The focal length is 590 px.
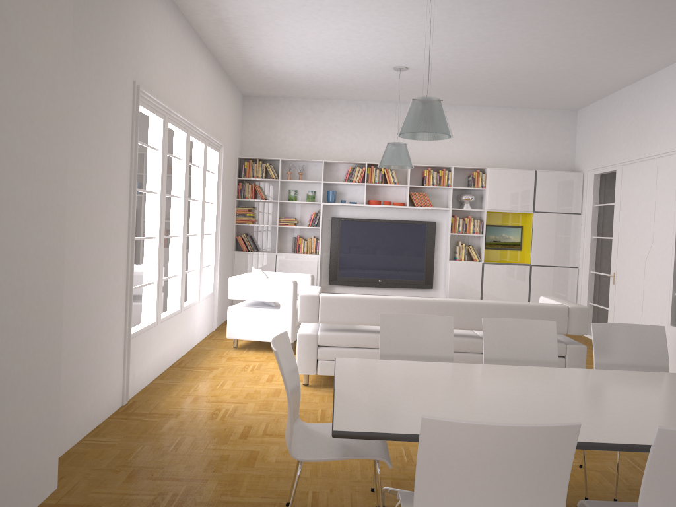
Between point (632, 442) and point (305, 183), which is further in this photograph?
point (305, 183)

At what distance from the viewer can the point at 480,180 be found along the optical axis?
9109 mm

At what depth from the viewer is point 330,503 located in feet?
10.2

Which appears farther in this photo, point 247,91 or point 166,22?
point 247,91

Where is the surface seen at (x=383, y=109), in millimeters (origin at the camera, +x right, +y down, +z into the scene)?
(737, -2120, 9400)

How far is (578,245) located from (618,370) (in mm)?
6121

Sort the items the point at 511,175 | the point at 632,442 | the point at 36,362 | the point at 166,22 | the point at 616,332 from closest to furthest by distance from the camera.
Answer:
the point at 632,442 < the point at 36,362 < the point at 616,332 < the point at 166,22 < the point at 511,175

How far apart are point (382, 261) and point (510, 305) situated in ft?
13.5

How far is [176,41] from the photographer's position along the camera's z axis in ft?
18.3

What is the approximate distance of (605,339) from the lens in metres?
3.75

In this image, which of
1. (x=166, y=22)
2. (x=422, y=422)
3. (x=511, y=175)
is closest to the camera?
(x=422, y=422)

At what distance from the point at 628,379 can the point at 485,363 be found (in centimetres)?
83

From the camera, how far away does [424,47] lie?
651cm

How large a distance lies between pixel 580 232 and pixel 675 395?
6.59m

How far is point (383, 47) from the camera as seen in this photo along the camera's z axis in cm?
655

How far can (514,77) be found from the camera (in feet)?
24.9

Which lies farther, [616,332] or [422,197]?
[422,197]

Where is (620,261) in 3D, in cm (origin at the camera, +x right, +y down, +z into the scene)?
(374, 26, 773)

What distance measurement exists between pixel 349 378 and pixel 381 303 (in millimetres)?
2381

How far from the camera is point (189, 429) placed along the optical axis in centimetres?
412

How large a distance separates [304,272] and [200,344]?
251 cm

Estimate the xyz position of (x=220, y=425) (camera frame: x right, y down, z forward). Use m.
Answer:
(-0.85, 1.33, 4.23)

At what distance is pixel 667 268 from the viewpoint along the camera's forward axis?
6638mm
